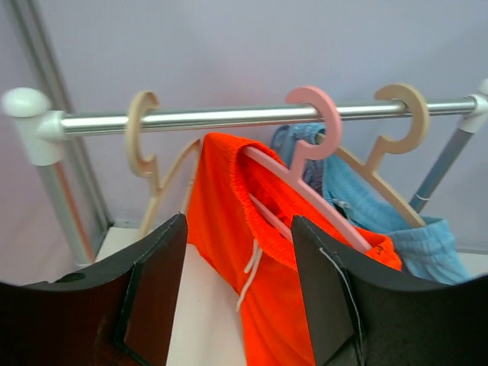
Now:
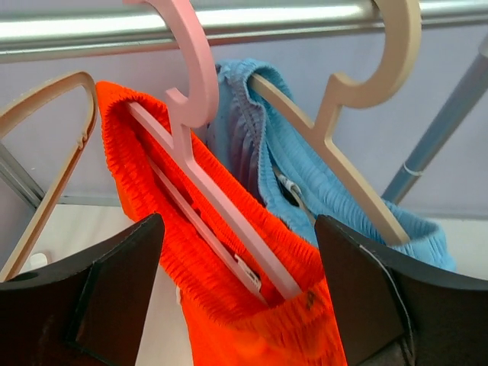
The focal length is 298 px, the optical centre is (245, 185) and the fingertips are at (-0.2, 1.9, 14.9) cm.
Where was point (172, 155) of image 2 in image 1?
[283, 177]
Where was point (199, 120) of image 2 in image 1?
[321, 156]
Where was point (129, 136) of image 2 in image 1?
[239, 168]
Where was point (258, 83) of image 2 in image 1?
[321, 138]
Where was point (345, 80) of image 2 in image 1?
[387, 139]
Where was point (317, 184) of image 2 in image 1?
[359, 204]
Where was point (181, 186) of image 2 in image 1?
[270, 201]
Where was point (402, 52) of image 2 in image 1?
[421, 125]
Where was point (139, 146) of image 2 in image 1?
[242, 176]
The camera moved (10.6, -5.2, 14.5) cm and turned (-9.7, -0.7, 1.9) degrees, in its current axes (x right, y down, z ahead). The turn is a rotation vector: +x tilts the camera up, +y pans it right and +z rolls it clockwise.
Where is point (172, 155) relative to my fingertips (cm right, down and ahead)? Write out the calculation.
Same point in image 1: (283, 177)
Lens distortion: small
Without the rotation = (283, 177) rotated by (9.7, 0.7, -1.9) degrees = (286, 124)
Shift in x = 286 - 172 = 114 px
Pixels from centre = 286 - 245 = 41 px
Depth = (focal length · move right - pixels from centre · move ahead) / shift = (298 · 10.6 - 41 · 14.5) / 114 = (3158.8 - 594.5) / 114 = 2564.3 / 114 = 22.5 cm
Right of the camera = (x - centre x) · depth / focal length = (172 - 245) · 22.5 / 298 = -5.5 cm
Down from the camera = (y - centre y) · depth / focal length = (155 - 185) · 22.5 / 298 = -2.3 cm
Offset = (right, down, depth) - fingertips = (-5.5, -2.3, 22.5) - (-0.2, 1.9, 14.9) = (-5.3, -4.2, 7.6) cm
Between the fingers? no
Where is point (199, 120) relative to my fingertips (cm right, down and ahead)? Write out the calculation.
Same point in image 1: (321, 156)
Lens distortion: small
Without the rotation = (321, 156) rotated by (9.7, 0.7, -1.9) degrees = (326, 101)
Shift in x = 326 - 199 = 127 px
Pixels from centre = 326 - 245 = 81 px
Depth = (focal length · move right - pixels from centre · move ahead) / shift = (298 · 10.6 - 81 · 14.5) / 127 = (3158.8 - 1174.5) / 127 = 1984.3 / 127 = 15.6 cm
Right of the camera = (x - centre x) · depth / focal length = (199 - 245) · 15.6 / 298 = -2.4 cm
Down from the camera = (y - centre y) · depth / focal length = (120 - 185) · 15.6 / 298 = -3.4 cm
Offset = (right, down, depth) - fingertips = (-2.4, -3.4, 15.6) - (-0.2, 1.9, 14.9) = (-2.2, -5.3, 0.7) cm
Between the fingers? no
